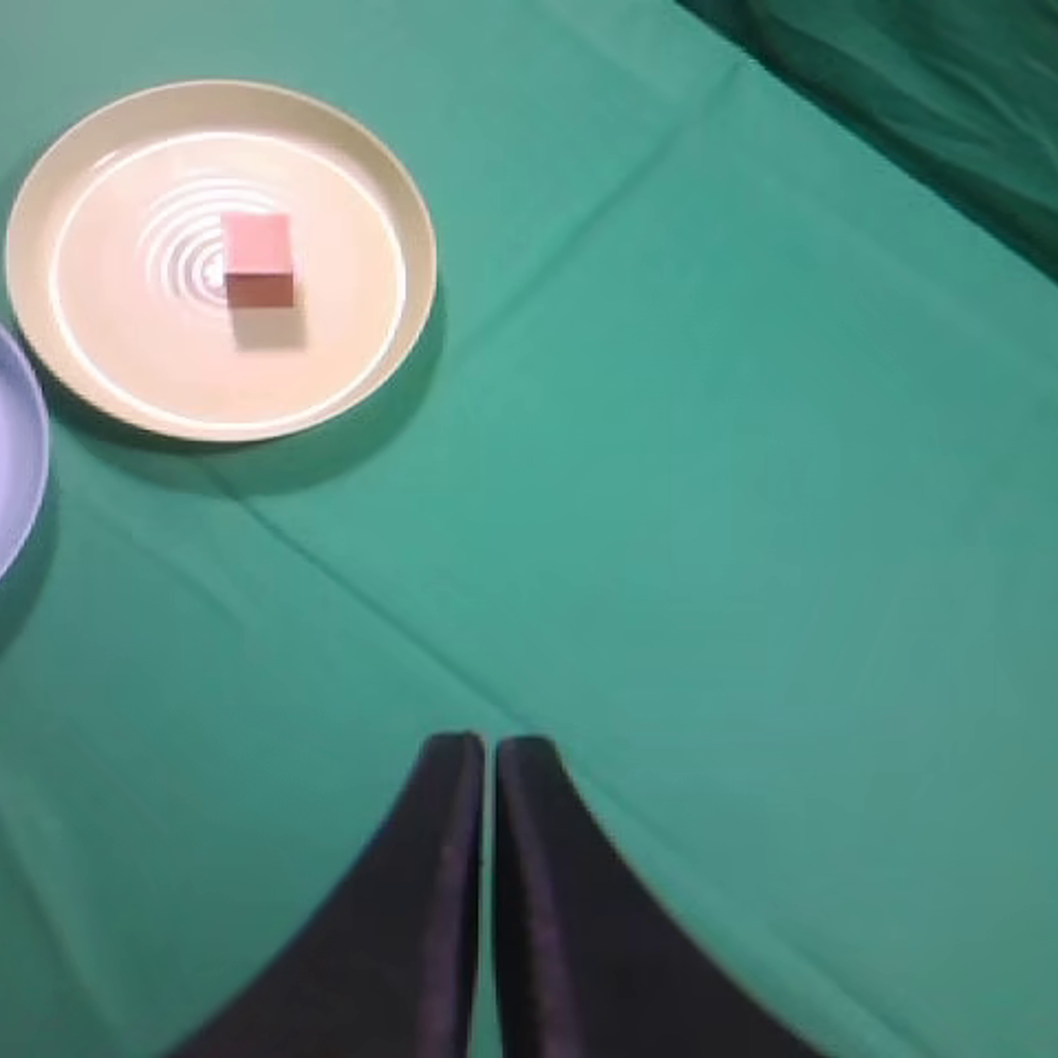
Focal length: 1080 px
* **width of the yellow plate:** 0.19 m
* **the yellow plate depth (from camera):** 0.49 m
